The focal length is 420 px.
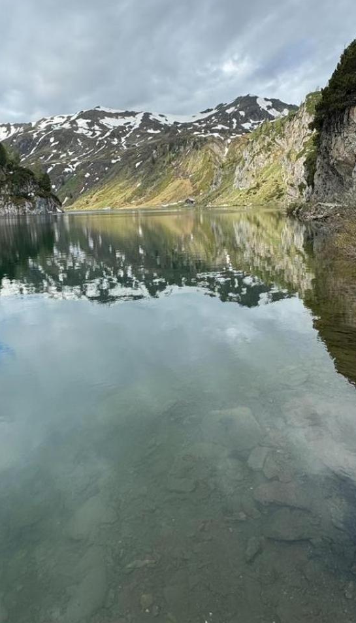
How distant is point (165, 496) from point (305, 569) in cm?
342

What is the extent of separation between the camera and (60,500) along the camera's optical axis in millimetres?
10825

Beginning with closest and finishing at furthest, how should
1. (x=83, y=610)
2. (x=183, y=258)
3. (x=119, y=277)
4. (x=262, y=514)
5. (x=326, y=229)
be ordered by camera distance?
(x=83, y=610), (x=262, y=514), (x=119, y=277), (x=183, y=258), (x=326, y=229)

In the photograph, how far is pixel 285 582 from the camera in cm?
835

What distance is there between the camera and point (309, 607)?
7.88m

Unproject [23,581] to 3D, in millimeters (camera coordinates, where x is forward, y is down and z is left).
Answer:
(8603, 4968, 2902)

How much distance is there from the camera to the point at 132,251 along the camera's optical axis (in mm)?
61503

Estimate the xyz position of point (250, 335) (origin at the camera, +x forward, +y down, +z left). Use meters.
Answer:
(22.46, 1.08, -3.77)

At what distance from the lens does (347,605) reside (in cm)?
792

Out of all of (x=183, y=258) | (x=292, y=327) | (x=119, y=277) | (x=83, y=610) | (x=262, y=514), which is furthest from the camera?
(x=183, y=258)

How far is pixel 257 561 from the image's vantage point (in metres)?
8.81

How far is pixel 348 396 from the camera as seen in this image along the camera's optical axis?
15296mm

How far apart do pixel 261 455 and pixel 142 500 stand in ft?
11.6

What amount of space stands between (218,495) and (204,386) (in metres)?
6.21

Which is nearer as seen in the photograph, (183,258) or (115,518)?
(115,518)

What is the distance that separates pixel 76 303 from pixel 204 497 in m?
22.4

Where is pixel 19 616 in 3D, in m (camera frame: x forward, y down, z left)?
(7.99, 5.16, 2.74)

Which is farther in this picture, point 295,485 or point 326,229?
point 326,229

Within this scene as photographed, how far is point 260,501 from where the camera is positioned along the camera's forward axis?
10449mm

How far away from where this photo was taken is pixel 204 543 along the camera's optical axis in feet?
30.3

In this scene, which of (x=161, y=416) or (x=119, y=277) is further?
(x=119, y=277)

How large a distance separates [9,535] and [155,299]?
22703mm

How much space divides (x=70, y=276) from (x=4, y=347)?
2093cm
